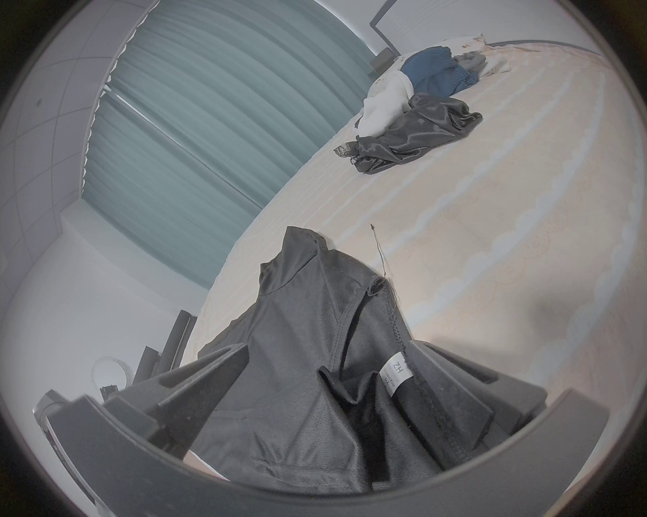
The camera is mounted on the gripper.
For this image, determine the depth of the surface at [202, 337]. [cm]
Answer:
60.0
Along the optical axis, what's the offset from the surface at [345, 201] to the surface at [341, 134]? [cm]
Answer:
50.2
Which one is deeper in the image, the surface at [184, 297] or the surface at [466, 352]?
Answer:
surface at [184, 297]
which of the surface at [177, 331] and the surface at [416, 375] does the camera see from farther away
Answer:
surface at [177, 331]
